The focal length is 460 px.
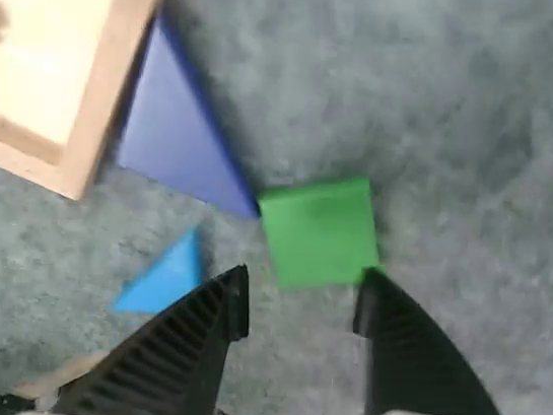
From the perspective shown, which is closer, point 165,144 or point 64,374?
point 165,144

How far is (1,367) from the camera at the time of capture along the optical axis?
0.659 ft

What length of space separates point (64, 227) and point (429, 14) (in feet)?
0.45

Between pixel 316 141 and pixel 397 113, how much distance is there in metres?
0.03

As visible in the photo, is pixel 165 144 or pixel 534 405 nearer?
pixel 165 144

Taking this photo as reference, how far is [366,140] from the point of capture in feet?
0.47

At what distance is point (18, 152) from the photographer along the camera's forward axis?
139 millimetres

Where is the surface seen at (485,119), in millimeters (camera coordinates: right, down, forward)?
(62, -26, 138)

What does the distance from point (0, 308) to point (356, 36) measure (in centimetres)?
16.9

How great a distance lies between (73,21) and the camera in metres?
0.13

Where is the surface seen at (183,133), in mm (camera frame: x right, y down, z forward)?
(-27, -22, 134)

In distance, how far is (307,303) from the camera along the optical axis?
175 millimetres

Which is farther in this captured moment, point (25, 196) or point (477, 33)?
point (25, 196)

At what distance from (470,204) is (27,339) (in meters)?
0.18

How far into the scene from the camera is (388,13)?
12.5cm

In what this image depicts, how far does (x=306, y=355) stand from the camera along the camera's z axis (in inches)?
7.37

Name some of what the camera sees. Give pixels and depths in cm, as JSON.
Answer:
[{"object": "dark blue triangle", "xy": [176, 132], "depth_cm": 13.4}, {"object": "small light blue triangle", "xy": [165, 274], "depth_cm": 16.0}, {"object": "grey mat", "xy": [475, 86], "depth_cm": 13.3}, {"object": "wooden tray", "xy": [100, 97], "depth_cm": 13.1}]

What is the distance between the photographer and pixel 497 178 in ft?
0.48
